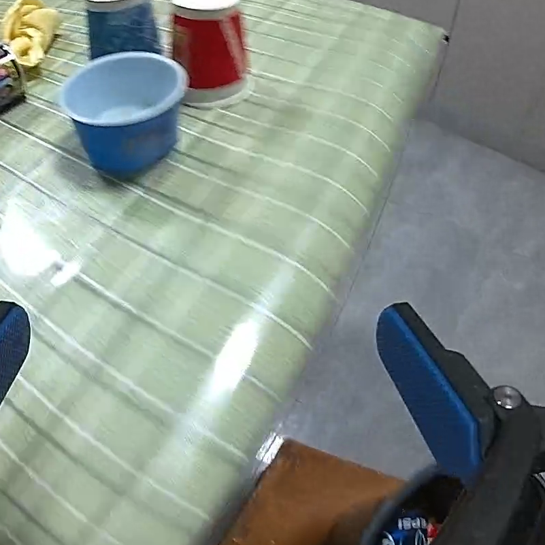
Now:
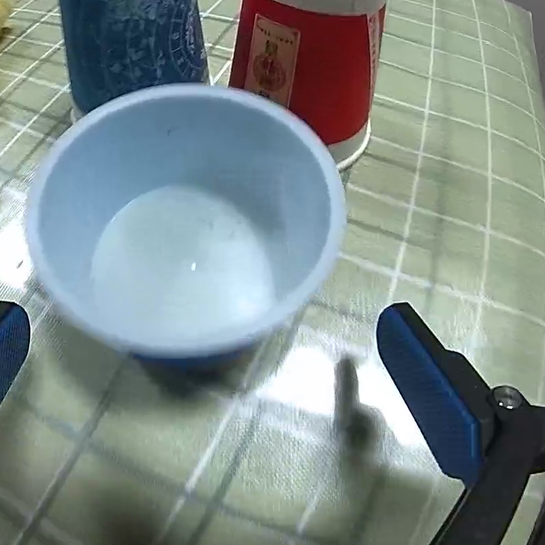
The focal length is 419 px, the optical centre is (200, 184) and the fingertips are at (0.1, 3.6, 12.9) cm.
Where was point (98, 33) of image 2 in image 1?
[101, 30]
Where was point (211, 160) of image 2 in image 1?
[142, 87]
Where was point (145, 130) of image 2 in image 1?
[110, 73]
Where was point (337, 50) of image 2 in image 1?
[208, 39]
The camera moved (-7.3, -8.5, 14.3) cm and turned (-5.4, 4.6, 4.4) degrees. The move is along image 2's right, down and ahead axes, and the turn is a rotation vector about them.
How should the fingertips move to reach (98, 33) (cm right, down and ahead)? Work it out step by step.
Match in image 1: (101, 30)
Lens distortion: too large to triangulate
Depth ~ 14.0 cm
Right of the camera ~ -3.7 cm
Down from the camera ~ -5.4 cm
From the fingertips = (right, down, depth) - fingertips = (-3.7, -5.4, 14.0) - (0.1, 3.6, 12.9) = (-3.8, -9.0, 1.1) cm
Would closing now pinch that exact spot? no
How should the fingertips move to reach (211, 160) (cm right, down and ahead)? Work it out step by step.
Match in image 1: (142, 87)
Lens distortion: small
With the camera's turn undone = (142, 87) rotated by (5.4, -4.6, -4.4) degrees = (96, 49)
Parallax in x = 96 - 211 = -115 px
Pixels from centre = 96 - 200 = -104 px
Depth = (focal length * move right - pixels from centre * move ahead) / parallax = (419 * (-7.3) - (-104) * 14.3) / (-115) = (-3058.7 - (-1487.2)) / (-115) = -1571.5 / (-115) = 13.7 cm
Right of the camera = (x - centre x) * depth / focal length = (211 - 200) * 13.7 / 419 = 0.4 cm
Down from the camera = (y - centre y) * depth / focal length = (160 - 184) * 13.7 / 419 = -0.8 cm
From the fingertips = (right, down, depth) - fingertips = (0.4, -0.8, 13.7) - (0.1, 3.6, 12.9) = (0.3, -4.4, 0.8) cm
Would closing now pinch that exact spot? no
